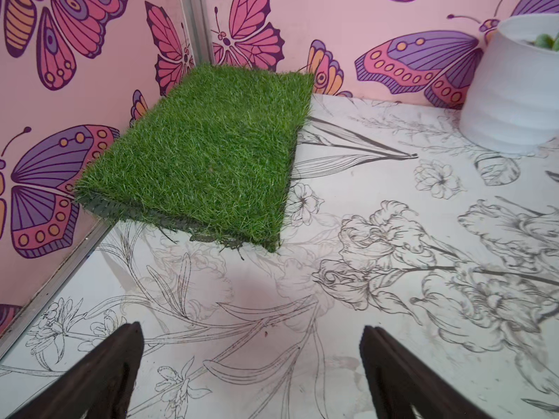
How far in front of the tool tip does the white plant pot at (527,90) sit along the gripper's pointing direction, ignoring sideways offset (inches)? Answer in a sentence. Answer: The approach-axis offset between the TCP and the white plant pot at (527,90) is 8.3 in.
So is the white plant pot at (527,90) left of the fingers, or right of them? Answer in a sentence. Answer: The white plant pot at (527,90) is positioned to the gripper's right.
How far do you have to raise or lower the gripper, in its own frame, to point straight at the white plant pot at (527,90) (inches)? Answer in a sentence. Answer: The up/down offset of the white plant pot at (527,90) from the tool axis, in the gripper's frame, is 3.1 in up.
